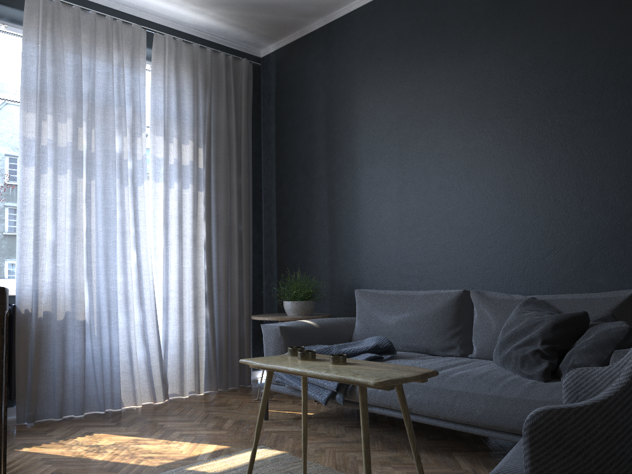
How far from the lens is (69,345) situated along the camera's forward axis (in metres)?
3.62

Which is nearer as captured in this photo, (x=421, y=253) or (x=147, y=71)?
(x=421, y=253)

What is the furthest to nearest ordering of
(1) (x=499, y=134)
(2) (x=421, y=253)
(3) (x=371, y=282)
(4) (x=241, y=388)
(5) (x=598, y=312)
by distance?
(4) (x=241, y=388)
(3) (x=371, y=282)
(2) (x=421, y=253)
(1) (x=499, y=134)
(5) (x=598, y=312)

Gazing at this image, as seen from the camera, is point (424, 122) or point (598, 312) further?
point (424, 122)

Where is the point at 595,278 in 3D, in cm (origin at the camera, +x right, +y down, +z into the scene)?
(147, 17, 287)

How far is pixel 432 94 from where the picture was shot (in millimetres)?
3667

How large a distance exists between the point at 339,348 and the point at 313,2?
270 cm

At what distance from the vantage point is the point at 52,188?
11.8 ft

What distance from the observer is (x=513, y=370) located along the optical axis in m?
2.44

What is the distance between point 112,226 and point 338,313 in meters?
1.78

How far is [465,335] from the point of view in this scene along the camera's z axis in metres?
3.10

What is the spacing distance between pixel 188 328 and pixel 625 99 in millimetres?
3220

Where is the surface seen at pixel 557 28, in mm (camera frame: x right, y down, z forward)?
(1349, -1215, 3064)

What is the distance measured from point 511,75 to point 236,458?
2.64 meters

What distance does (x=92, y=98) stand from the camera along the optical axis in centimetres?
378

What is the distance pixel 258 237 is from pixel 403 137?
173 cm

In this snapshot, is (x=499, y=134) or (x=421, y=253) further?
(x=421, y=253)

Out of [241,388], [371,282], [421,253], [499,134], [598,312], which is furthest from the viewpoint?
[241,388]

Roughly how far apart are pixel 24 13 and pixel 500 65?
3.05 m

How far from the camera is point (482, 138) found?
338 centimetres

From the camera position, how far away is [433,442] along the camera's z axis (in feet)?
9.43

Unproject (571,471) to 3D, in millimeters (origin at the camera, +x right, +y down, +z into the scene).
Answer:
(532, 470, 1138)

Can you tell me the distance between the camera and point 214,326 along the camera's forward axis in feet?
14.2
